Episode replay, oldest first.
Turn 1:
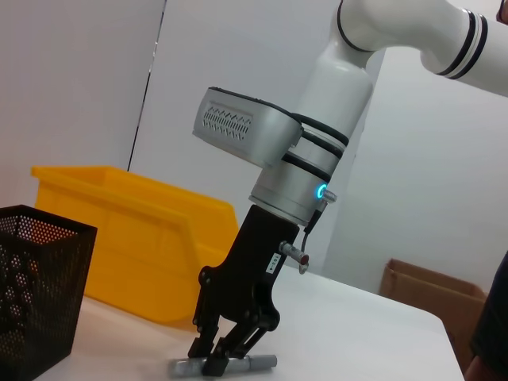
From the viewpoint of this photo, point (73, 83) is 70 cm away.
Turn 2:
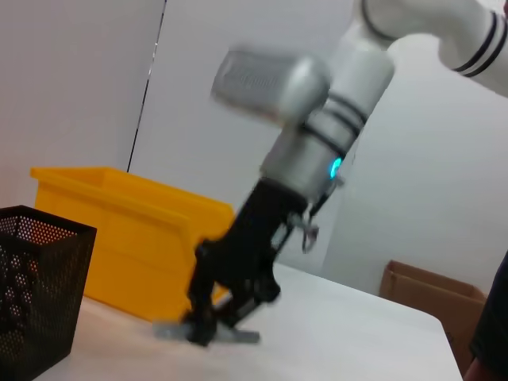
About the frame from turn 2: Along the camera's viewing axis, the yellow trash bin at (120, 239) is 50 cm out.
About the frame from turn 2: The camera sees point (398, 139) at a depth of 260 cm.
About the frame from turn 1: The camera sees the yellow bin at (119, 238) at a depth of 49 cm.
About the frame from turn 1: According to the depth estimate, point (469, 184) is 257 cm from the camera.
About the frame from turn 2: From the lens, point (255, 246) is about 37 cm away.
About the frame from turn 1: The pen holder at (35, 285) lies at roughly 33 cm from the camera.
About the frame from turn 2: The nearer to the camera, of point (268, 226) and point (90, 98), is point (268, 226).
